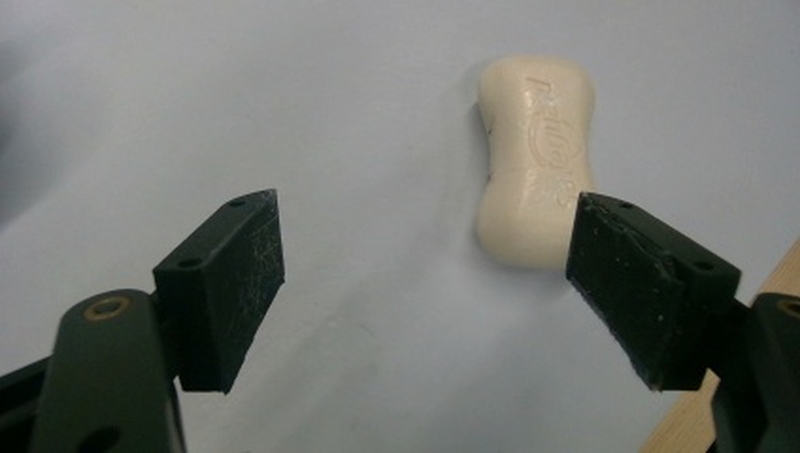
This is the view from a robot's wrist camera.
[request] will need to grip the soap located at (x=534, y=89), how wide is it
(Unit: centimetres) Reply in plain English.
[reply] The estimated width of the soap located at (x=534, y=89) is 3.7 centimetres.
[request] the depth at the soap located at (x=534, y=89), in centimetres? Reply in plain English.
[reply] The soap located at (x=534, y=89) lies at roughly 16.4 centimetres from the camera.
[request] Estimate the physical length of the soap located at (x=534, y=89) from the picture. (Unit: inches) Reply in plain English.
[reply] At its longest, the soap located at (x=534, y=89) measures roughly 3.4 inches.
